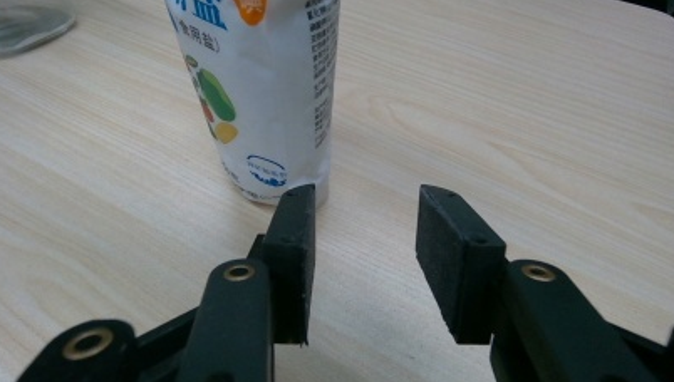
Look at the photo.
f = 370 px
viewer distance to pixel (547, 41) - 32.7 cm
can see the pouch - yes
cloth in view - no
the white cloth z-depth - white cloth not visible
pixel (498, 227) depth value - 18.9 cm
